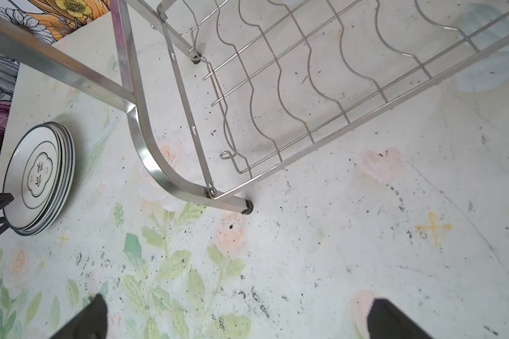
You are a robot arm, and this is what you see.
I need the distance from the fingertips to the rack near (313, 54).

293 mm

